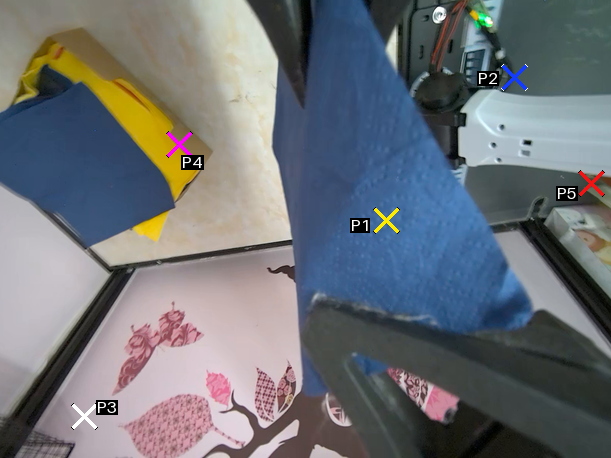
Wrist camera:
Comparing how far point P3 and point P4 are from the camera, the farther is point P3.
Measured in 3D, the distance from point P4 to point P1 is 17 in.
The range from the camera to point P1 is 2 in.
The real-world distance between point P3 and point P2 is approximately 36 in.
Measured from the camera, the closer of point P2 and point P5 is point P2.
